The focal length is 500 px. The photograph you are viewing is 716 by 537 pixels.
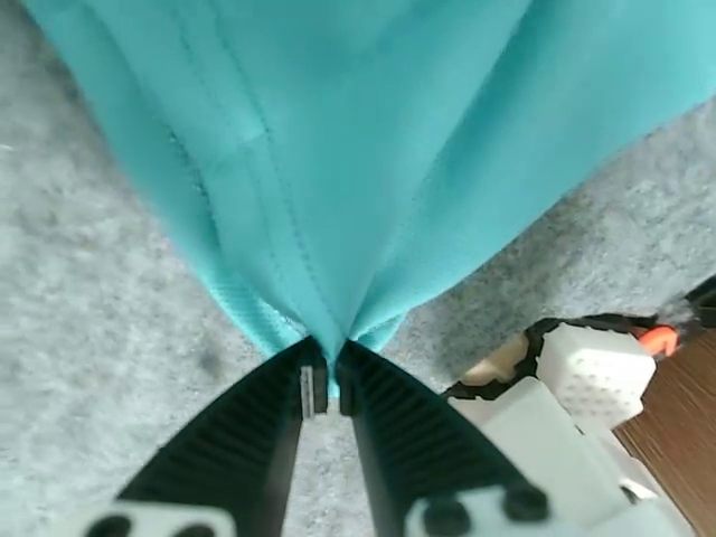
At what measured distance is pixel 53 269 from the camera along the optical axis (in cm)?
12.5

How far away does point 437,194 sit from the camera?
0.424ft

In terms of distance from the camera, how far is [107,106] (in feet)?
0.337

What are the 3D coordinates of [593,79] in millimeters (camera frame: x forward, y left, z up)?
(129, -61, 48)

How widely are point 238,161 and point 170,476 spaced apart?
0.210ft

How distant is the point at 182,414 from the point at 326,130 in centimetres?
11.4

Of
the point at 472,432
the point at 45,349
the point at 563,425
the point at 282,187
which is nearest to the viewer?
the point at 472,432

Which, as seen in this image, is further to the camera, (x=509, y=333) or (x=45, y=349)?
(x=509, y=333)

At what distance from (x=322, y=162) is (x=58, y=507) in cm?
16.6

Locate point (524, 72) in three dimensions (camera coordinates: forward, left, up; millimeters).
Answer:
(119, -40, 46)

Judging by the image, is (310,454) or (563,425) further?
(310,454)

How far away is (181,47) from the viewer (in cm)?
9.6

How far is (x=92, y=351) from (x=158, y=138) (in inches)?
2.87

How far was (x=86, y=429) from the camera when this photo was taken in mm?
164

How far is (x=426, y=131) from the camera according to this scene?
11.8 centimetres

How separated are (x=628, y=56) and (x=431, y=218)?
64 mm

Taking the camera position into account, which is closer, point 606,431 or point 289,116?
point 289,116

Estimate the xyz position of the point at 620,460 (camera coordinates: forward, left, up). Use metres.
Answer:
(0.194, -0.101, -0.073)

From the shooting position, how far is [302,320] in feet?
0.421

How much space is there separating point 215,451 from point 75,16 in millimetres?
83

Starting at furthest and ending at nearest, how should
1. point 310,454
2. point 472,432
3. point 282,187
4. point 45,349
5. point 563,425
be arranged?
point 310,454 > point 563,425 > point 45,349 > point 282,187 > point 472,432

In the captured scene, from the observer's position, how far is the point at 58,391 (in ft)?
0.493

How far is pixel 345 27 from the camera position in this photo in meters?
0.102
